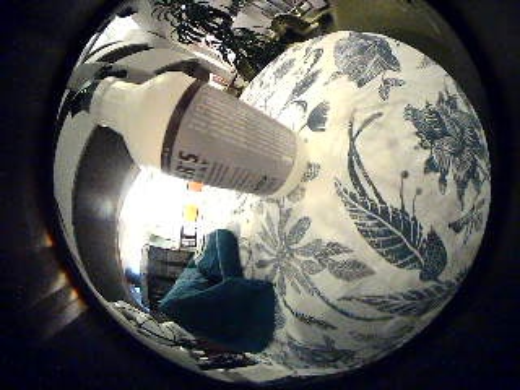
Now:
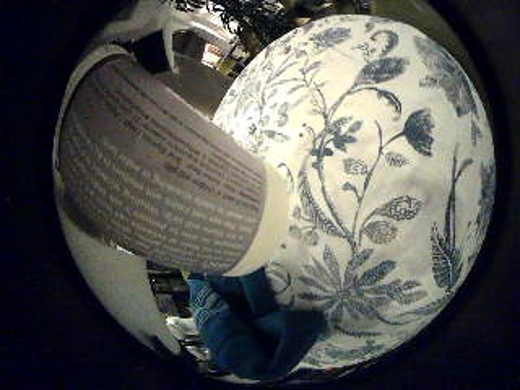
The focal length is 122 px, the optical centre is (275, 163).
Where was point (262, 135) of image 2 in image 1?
hidden
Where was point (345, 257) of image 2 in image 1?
[276, 218]
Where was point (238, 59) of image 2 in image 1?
[238, 88]
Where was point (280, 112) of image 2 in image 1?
hidden
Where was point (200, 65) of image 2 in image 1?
hidden
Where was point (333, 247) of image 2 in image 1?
[271, 212]
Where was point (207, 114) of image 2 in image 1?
hidden
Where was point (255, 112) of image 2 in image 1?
hidden
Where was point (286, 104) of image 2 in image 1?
hidden
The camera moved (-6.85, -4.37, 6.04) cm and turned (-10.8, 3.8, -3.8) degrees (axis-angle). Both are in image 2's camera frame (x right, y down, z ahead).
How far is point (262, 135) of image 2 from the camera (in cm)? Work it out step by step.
Match in image 1: hidden, so can't triangulate
Depth ≈ 19.6 cm
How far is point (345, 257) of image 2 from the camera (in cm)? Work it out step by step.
Match in image 1: (276, 218)
Lens distortion: too large to triangulate
Depth ≈ 7.7 cm
